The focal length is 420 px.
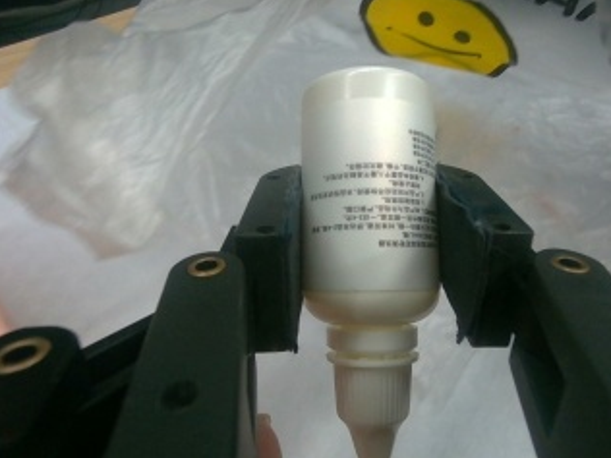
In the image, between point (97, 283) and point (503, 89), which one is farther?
point (503, 89)

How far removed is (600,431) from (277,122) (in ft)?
0.964

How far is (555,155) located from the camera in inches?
12.36

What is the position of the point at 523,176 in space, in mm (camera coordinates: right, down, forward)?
(163, -39, 299)

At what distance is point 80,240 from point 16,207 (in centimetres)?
5.0

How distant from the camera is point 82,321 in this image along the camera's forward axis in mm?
228

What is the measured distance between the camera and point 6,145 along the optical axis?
1.008ft

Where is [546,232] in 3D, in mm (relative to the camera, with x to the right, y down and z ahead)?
(162, 3, 267)

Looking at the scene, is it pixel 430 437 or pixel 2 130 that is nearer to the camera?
pixel 430 437

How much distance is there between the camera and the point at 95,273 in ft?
0.808

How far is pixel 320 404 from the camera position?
0.663 feet

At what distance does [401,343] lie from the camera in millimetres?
89

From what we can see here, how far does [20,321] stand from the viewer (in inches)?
8.96

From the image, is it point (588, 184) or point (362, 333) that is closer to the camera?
point (362, 333)

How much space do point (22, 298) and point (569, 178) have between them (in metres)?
0.362

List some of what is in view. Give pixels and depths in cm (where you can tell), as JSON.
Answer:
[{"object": "bottle", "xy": [374, 190], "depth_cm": 8.2}, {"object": "crumpled clear plastic bag", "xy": [174, 122]}]

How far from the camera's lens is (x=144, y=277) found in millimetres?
245

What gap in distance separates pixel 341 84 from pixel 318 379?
0.163 m
